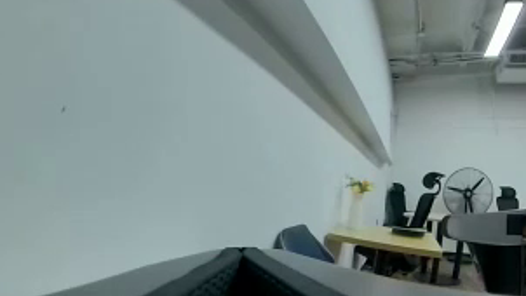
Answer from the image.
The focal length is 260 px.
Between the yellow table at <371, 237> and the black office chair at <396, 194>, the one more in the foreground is the yellow table.
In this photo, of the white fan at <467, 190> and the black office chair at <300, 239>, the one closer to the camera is the black office chair.
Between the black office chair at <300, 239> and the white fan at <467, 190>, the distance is 427.3 cm.
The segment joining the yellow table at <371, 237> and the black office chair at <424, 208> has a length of 110.3 cm.
